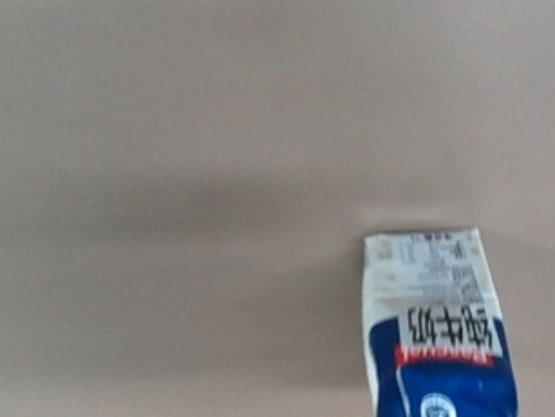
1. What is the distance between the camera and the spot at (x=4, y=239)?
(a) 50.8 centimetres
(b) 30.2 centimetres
a
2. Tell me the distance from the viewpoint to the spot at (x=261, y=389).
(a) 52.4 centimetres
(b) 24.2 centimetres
a
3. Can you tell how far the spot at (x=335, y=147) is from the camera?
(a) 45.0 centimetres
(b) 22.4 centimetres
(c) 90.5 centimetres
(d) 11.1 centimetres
a
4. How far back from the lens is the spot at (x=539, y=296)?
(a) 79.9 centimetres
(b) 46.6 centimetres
b
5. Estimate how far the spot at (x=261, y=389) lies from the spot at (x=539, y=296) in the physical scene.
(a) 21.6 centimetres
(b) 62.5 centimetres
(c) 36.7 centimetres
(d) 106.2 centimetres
a
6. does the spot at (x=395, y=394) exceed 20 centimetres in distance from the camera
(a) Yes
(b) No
a
